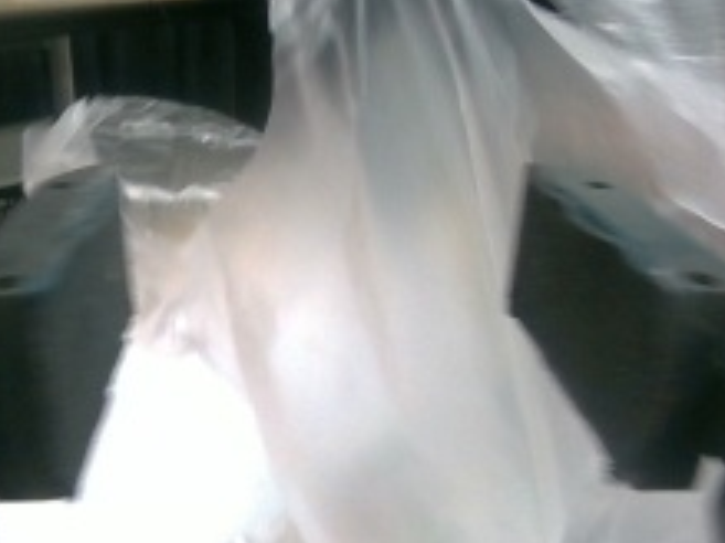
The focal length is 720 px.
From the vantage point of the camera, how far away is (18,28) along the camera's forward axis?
112.5cm

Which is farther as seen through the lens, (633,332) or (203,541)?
(203,541)

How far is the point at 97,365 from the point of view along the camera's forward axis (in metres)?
0.089

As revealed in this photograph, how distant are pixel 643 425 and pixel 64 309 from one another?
0.219ft

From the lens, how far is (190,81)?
2046 millimetres

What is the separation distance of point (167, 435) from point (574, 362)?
324mm

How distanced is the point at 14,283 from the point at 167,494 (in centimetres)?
30.3

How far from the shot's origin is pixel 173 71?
2.049 meters

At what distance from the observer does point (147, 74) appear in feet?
6.572

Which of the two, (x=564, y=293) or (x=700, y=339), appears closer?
(x=700, y=339)

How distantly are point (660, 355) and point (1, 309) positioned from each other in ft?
0.230

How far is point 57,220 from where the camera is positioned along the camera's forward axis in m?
0.089

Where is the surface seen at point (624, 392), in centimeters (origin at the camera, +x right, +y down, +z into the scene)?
(3.1, 1.4, 8.9)

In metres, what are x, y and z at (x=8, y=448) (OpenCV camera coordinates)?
(-0.039, 0.020, 0.076)

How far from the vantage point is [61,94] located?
1697 millimetres

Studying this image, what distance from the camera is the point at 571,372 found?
0.100 m

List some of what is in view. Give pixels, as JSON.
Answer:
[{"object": "bag", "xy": [379, 365]}]
